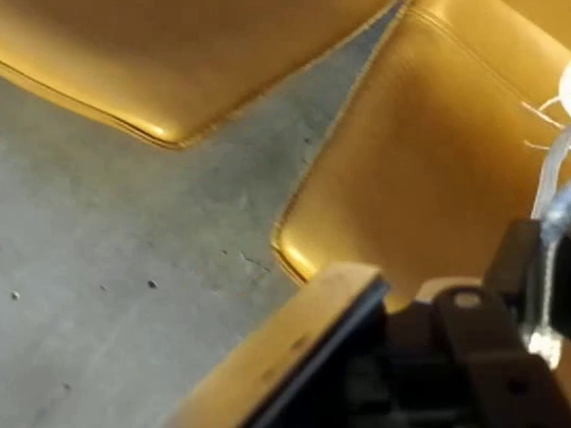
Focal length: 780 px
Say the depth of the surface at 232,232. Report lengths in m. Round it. around 0.64 metres
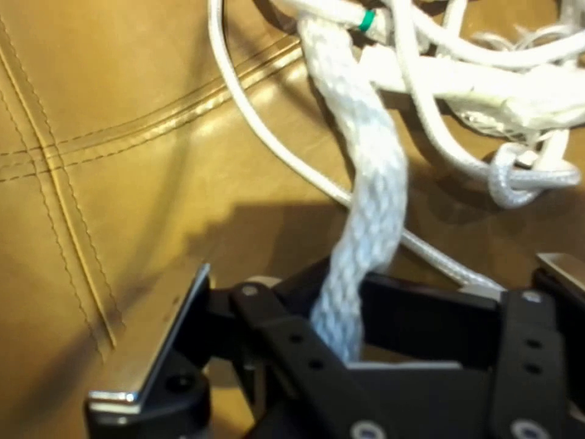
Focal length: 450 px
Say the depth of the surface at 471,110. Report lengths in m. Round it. around 0.17 metres
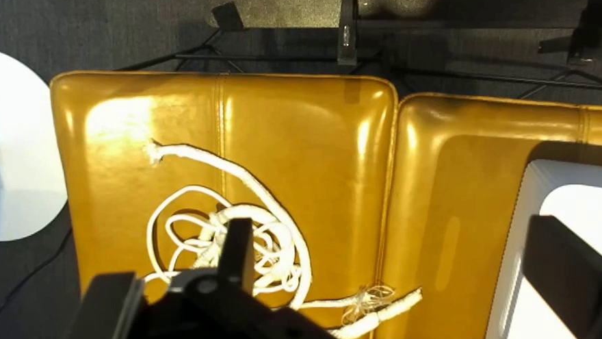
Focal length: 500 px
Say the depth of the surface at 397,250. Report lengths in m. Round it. around 0.64 metres
